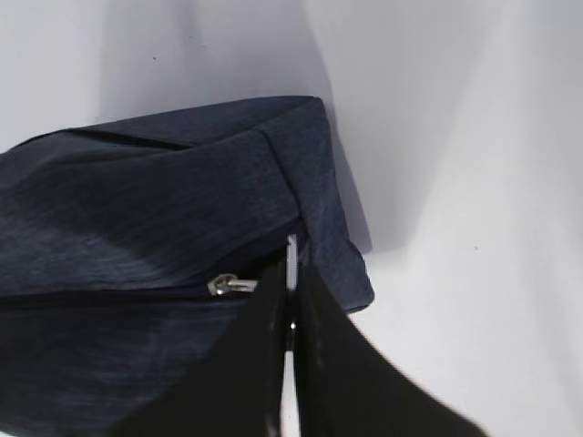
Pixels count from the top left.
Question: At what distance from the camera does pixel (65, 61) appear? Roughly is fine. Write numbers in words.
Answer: thirty-seven centimetres

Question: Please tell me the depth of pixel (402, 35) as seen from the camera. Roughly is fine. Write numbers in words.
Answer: twenty-four centimetres

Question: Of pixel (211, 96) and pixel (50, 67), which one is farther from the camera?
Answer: pixel (50, 67)

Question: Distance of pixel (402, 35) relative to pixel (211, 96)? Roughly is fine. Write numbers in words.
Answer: fourteen centimetres

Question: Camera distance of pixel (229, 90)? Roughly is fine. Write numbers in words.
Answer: thirty-one centimetres

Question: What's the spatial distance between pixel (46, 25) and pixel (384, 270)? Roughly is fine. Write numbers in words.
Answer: thirty-two centimetres

